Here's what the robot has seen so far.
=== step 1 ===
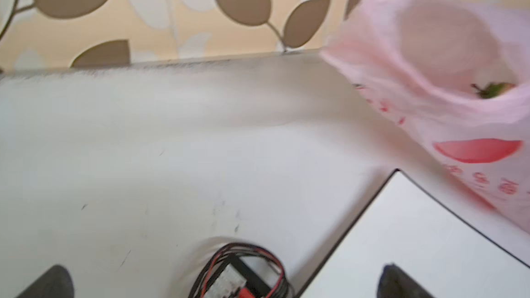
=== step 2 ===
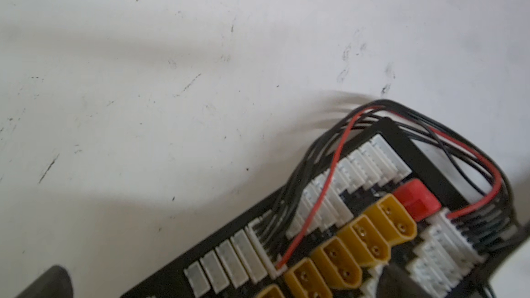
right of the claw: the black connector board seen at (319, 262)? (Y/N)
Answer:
Y
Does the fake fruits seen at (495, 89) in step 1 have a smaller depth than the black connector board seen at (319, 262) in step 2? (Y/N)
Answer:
N
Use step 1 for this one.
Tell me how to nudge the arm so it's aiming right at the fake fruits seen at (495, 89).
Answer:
0.194 m right; 0.002 m up
